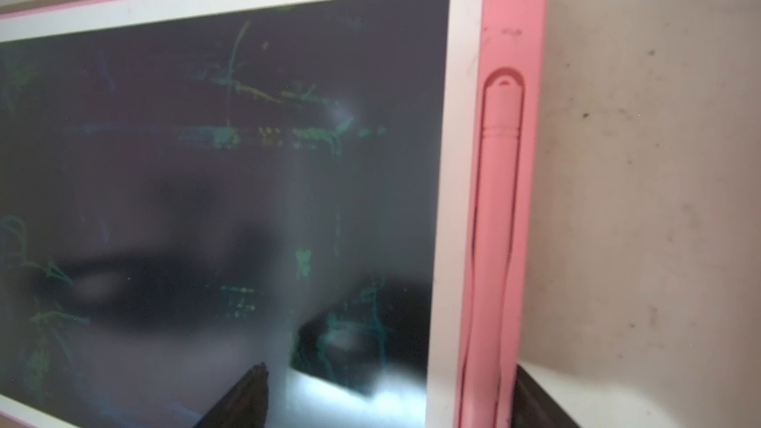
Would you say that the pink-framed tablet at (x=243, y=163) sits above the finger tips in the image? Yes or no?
Yes.
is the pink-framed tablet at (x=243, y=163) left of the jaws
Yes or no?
Yes.
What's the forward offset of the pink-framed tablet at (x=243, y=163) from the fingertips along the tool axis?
3.4 centimeters forward.
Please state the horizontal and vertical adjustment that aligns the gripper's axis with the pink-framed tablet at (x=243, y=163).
4.7 centimeters left, 5.7 centimeters up.
